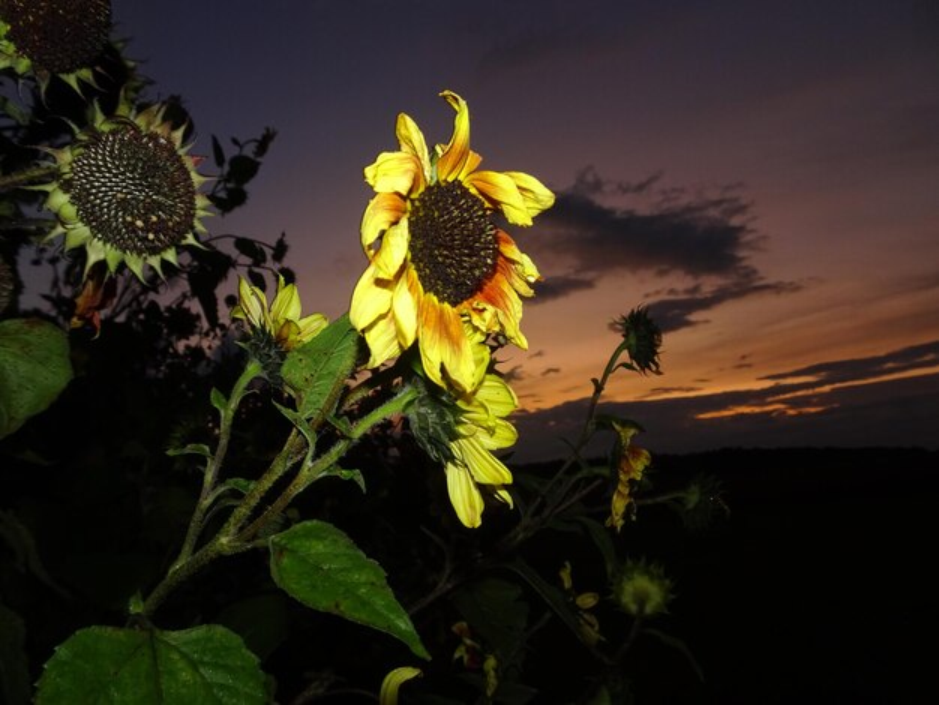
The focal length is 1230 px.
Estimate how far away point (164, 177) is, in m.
0.716
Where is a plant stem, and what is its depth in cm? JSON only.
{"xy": [216, 462], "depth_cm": 57.5}
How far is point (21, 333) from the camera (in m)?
0.609
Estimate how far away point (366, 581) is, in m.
0.481
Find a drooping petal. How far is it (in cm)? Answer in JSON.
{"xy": [444, 344], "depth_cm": 59.6}
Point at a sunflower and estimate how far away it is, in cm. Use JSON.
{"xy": [443, 251], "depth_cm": 61.3}
